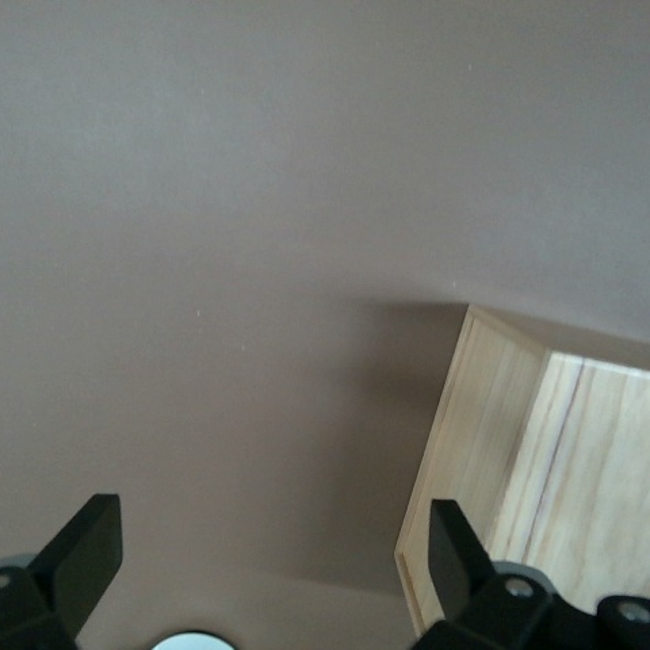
Input: Determine the axial distance between the fingertips and the box located at (589,489). Give it in mm.
Output: 270mm
Input: Is the box located at (589,489) located at the right of the gripper, in this picture? (Y/N)
Output: Y
